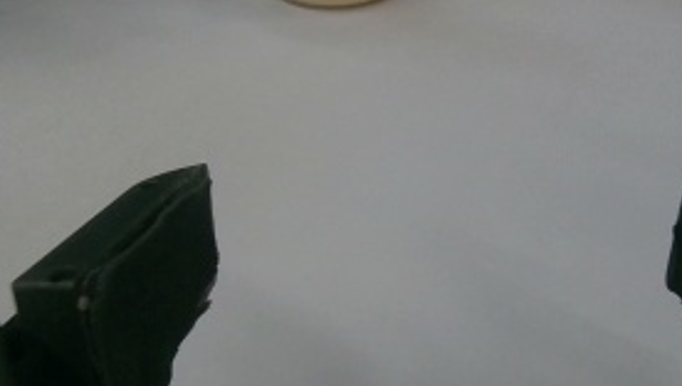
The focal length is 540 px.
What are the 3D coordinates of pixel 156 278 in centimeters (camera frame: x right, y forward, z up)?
(-2.4, 7.3, -1.1)

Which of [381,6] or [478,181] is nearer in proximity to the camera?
[478,181]

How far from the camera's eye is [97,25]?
354 mm

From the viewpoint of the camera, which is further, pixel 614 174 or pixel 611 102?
pixel 611 102

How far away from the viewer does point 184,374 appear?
0.558 feet

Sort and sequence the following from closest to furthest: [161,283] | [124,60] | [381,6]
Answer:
[161,283]
[124,60]
[381,6]

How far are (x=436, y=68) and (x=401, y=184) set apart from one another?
9.6 cm

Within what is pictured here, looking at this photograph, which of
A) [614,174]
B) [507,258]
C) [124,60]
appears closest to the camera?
[507,258]

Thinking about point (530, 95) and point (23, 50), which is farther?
point (23, 50)

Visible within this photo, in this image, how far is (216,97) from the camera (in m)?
0.28

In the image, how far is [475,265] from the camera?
7.48 inches

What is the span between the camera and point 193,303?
8.4cm

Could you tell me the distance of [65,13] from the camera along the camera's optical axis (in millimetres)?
369

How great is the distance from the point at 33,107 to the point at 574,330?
27.4 cm

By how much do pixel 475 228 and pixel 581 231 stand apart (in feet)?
0.13

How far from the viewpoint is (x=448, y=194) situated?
21.7 centimetres

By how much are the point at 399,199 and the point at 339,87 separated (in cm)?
8.9

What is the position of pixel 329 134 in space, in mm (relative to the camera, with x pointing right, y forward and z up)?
(-5, 251, 27)

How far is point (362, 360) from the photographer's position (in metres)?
0.17

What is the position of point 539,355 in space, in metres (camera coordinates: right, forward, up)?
(0.061, 0.163, -0.050)

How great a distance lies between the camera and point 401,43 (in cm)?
31.2

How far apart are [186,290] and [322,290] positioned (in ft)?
0.36

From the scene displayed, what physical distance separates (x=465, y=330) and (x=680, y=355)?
0.216 feet
